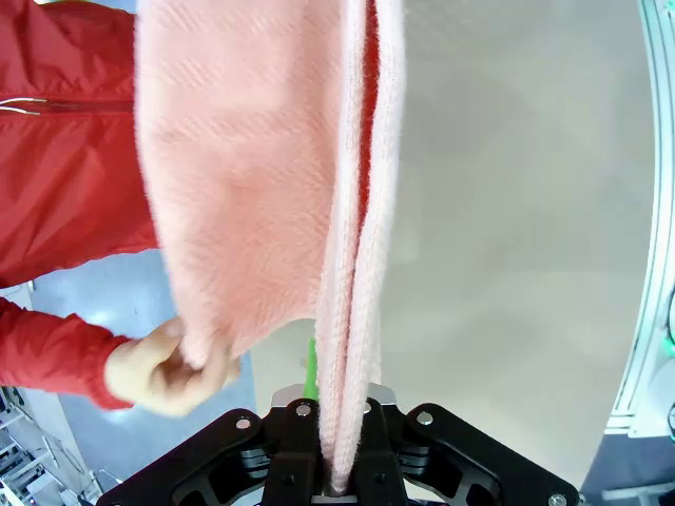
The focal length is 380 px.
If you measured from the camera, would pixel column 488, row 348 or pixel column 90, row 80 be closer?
pixel column 90, row 80
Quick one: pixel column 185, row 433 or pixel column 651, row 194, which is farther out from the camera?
pixel column 185, row 433
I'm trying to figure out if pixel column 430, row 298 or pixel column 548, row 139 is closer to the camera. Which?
pixel column 548, row 139
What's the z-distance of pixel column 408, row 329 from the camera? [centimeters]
52.7
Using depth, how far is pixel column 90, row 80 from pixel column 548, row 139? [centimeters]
53.9
